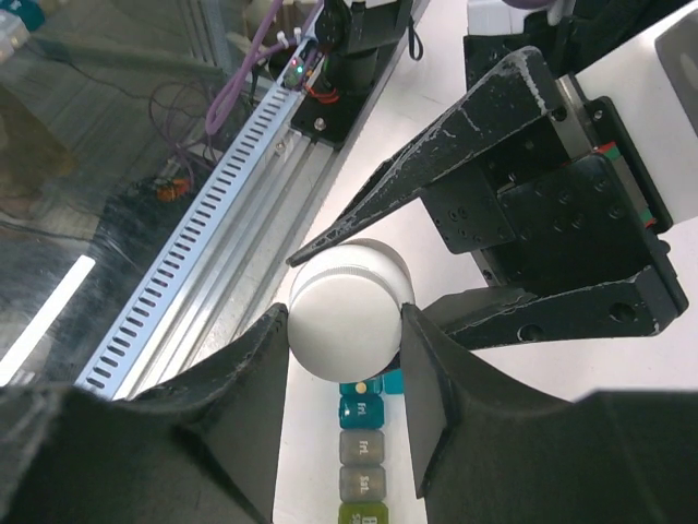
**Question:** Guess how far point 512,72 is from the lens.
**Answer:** 5.0 inches

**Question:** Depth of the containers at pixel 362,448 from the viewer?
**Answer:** 14.3 inches

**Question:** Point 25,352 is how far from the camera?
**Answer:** 15.4 inches

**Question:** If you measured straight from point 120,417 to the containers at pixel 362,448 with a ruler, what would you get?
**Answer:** 13.9 inches

